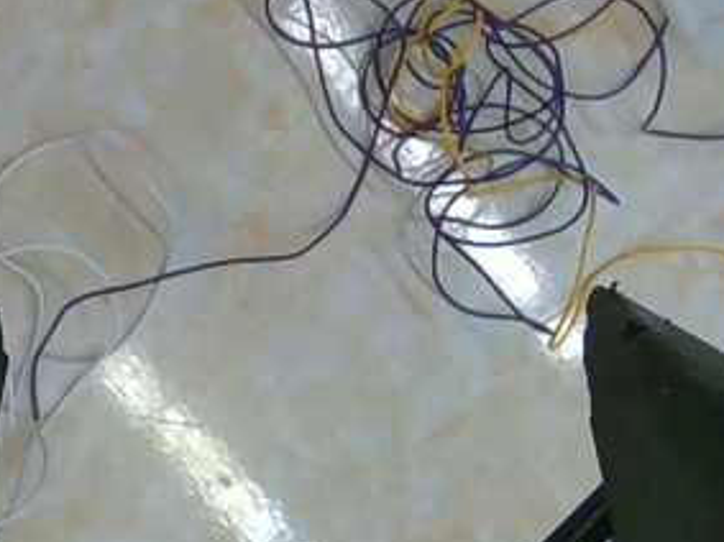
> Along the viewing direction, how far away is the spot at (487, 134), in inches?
16.4 in.
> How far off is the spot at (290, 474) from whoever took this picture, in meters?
0.400 m.
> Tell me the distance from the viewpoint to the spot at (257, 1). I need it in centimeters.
38.4 cm.
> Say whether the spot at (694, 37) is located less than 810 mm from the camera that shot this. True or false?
True.
